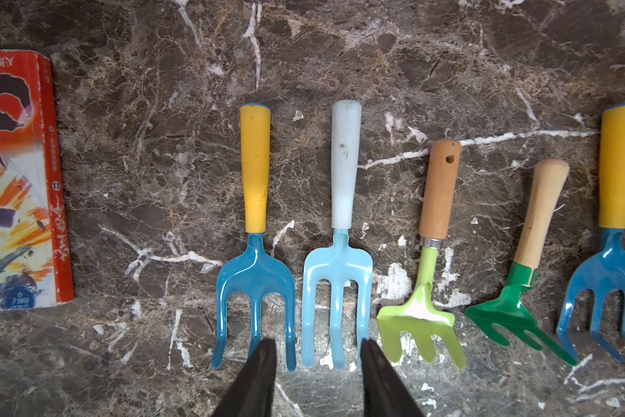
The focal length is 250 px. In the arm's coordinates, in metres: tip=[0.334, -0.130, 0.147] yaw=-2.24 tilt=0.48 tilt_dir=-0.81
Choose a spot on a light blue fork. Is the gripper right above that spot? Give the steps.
Light blue fork: pixel (336, 263)
Going straight down, the gripper lands at: (308, 274)
Error right in the image ≈ 0.025 m
Error up in the image ≈ 0.008 m
Image right, in the arm's axes = (cos(yaw), sin(yaw)) = (cos(-2.24), sin(-2.24)) = (-0.620, -0.784)
Image up, in the arm's axes = (-sin(yaw), cos(yaw)) = (0.784, -0.620)
Move = error right × image right + error up × image up = 0.025 × (-0.620, -0.784) + 0.008 × (0.784, -0.620) = (-0.009, -0.025) m
New position = tip + move = (0.334, -0.130) + (-0.009, -0.025) = (0.325, -0.155) m
Distance to move = √((-0.009)² + (-0.025)²) = 0.027 m
Lined up (within 0.02 m)? 0.027 ≥ 0.02, so no
